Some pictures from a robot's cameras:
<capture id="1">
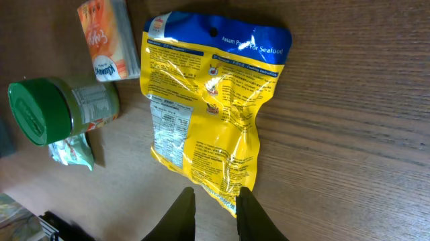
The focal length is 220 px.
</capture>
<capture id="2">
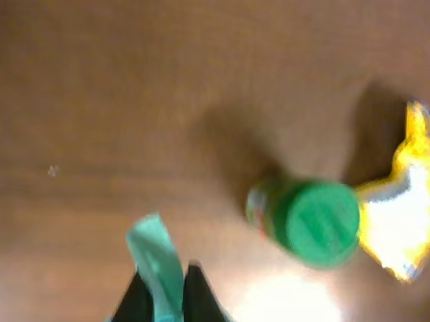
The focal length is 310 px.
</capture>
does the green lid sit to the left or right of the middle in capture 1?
left

